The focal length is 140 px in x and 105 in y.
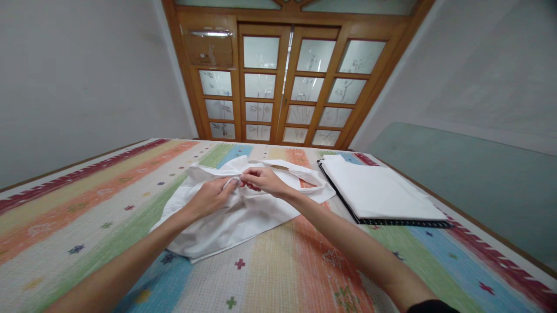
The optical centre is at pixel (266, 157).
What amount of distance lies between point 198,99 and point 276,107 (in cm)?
113.0

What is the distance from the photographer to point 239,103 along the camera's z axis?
1.951 metres

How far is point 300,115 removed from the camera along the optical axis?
2072mm

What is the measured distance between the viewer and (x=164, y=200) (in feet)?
1.387

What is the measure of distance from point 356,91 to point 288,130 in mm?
1086

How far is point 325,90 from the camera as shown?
179.0 cm

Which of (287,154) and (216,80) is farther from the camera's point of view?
(216,80)

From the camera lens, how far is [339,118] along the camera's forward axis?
2.058 meters

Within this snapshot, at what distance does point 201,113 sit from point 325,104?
1.841 meters

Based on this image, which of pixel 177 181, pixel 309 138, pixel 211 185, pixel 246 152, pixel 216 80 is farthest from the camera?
pixel 309 138

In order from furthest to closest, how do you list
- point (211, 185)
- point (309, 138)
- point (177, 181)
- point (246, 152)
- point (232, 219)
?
1. point (309, 138)
2. point (246, 152)
3. point (177, 181)
4. point (232, 219)
5. point (211, 185)

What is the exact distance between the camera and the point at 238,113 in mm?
2053

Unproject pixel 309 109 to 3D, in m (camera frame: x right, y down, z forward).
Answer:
(0.634, -0.946, 2.000)

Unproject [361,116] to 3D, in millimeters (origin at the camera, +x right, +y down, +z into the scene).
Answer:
(1393, -799, 1977)

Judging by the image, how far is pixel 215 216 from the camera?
0.315 m

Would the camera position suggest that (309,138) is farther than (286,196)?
Yes

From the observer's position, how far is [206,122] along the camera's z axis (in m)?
2.199

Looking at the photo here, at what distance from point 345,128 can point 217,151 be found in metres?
2.097

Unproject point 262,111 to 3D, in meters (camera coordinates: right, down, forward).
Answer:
(-0.064, -0.921, 2.050)

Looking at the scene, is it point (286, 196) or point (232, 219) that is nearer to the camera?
point (286, 196)

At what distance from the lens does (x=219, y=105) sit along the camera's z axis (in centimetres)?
201.1

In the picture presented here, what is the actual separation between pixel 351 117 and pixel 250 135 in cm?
161.0

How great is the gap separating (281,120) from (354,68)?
112.8 cm
